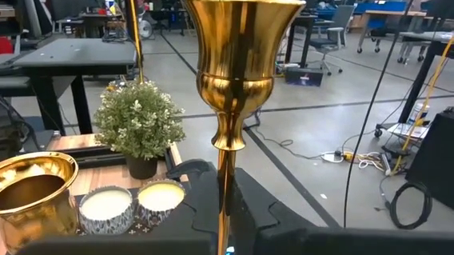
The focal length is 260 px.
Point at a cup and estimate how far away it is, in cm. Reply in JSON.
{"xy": [244, 38], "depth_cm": 8.0}
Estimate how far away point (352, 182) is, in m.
1.941
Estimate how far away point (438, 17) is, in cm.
199.7
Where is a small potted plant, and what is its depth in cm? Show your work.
Location: (138, 117)
Edges: (94, 122), (180, 118)
Size in pixels = sqrt((180 - 94)**2 + (122 - 118)**2) = 86 px
Actual size ~ 18.2 cm
Distance = focal length * actual size / size in pixels = 260 * 18.2 / 86 = 55.0 cm
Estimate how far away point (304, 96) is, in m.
3.601
